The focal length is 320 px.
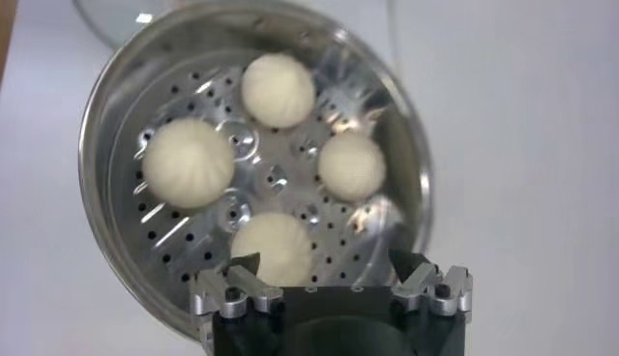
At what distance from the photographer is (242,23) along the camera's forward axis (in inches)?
11.54

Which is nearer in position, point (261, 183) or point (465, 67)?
point (261, 183)

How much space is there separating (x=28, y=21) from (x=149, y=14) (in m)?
0.143

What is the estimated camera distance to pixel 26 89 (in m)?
0.387

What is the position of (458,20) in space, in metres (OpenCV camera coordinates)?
(0.243, -0.270, 0.523)

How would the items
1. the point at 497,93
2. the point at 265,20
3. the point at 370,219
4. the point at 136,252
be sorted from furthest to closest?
the point at 497,93 → the point at 370,219 → the point at 265,20 → the point at 136,252

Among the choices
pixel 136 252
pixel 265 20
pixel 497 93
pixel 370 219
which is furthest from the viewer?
pixel 497 93

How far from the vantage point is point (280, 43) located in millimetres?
328

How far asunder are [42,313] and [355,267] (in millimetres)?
344

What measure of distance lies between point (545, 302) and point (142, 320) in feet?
1.764

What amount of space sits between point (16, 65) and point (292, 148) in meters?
0.362

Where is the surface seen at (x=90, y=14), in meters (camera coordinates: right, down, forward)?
(-0.305, -0.234, 0.435)

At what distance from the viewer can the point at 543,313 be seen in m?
0.444

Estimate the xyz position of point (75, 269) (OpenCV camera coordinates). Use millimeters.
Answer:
(-272, 98, 363)

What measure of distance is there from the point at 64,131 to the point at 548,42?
0.676 meters

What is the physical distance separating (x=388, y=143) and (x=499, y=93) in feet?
0.768

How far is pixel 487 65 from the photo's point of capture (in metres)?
0.476

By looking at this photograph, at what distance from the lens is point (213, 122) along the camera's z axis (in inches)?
12.43

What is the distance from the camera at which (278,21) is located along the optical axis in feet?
0.989

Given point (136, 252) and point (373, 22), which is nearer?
point (136, 252)

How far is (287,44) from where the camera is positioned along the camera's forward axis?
33.0 centimetres

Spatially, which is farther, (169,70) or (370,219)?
(370,219)

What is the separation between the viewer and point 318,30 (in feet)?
1.023
